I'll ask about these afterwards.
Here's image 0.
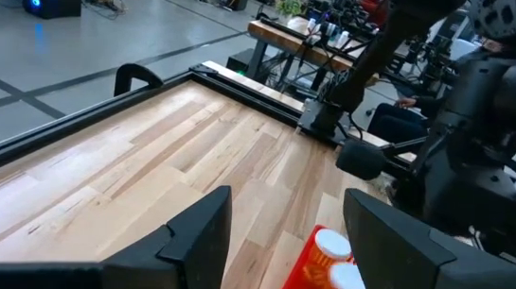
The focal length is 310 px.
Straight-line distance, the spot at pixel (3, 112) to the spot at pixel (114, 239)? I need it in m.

1.962m.

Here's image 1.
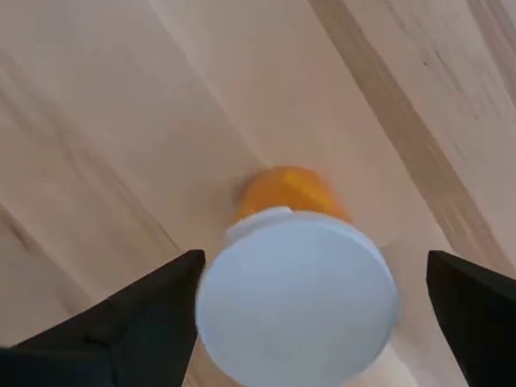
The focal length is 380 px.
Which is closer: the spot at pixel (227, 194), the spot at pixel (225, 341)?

The spot at pixel (225, 341).

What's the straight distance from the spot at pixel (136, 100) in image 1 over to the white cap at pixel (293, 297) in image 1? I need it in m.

0.093m.

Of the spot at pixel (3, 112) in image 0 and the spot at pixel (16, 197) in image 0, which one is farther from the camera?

The spot at pixel (3, 112) in image 0.

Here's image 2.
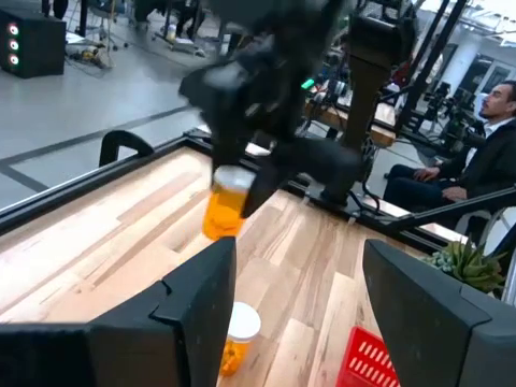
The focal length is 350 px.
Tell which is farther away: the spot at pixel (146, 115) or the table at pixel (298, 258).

The spot at pixel (146, 115).

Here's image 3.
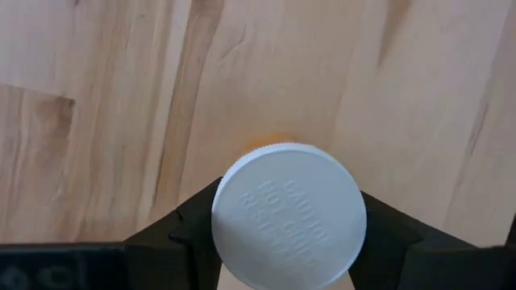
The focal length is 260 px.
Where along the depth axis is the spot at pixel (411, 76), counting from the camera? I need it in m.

0.148m.

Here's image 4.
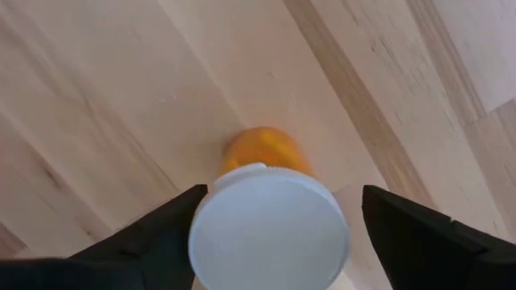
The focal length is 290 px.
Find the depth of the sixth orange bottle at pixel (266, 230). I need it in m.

0.076m.

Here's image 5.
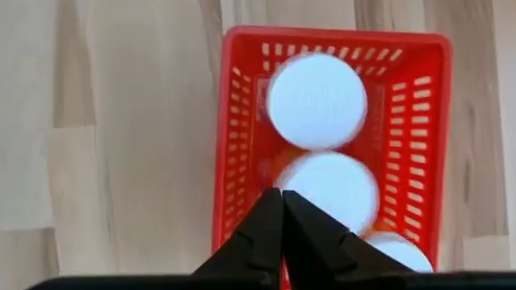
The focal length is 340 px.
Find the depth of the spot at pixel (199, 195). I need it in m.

0.230m.

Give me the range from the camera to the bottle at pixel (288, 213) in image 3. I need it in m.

0.074m.

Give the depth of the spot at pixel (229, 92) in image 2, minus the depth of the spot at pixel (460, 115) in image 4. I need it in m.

0.107m.

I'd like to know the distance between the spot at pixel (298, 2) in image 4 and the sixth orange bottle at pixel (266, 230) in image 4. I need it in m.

0.094m.

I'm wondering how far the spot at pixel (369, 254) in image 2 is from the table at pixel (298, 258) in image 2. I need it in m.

0.482m.

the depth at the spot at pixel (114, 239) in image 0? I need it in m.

0.362m.

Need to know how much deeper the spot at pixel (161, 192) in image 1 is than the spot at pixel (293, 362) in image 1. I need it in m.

0.061m.

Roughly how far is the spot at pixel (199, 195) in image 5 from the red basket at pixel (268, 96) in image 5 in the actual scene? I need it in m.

0.105m.

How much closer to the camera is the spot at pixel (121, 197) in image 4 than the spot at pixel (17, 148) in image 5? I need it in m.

0.088m.

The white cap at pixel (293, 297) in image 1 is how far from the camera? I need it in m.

0.080m.

